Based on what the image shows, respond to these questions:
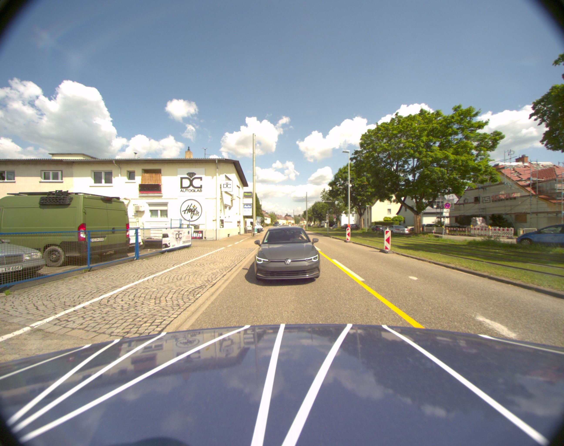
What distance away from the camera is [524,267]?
7.59 m

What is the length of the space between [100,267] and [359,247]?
13536mm

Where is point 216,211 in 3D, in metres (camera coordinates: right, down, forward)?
(-6.05, -1.22, 17.89)

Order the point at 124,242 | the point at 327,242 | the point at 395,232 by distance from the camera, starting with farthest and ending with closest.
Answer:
the point at 395,232, the point at 327,242, the point at 124,242

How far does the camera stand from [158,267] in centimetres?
741

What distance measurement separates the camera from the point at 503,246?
1248cm

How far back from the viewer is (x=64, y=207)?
655 cm

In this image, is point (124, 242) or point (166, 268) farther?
point (124, 242)

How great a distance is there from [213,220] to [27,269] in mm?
12977

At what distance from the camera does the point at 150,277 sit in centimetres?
610

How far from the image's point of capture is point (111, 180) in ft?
58.6

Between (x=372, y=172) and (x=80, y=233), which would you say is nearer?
(x=80, y=233)

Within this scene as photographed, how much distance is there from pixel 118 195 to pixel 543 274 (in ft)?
85.9

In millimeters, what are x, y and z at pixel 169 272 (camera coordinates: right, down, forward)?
(-3834, 1590, 6709)

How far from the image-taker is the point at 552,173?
23510 millimetres

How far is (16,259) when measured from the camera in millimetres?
4378

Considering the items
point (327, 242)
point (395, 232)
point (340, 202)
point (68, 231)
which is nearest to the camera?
point (68, 231)

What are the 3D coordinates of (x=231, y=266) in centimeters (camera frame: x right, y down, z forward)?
(-203, 162, 783)

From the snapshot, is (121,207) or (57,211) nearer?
(57,211)

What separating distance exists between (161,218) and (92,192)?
257 inches

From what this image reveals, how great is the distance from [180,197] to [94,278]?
13.1 meters

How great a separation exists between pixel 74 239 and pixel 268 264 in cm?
571

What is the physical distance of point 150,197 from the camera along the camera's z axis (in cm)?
1790
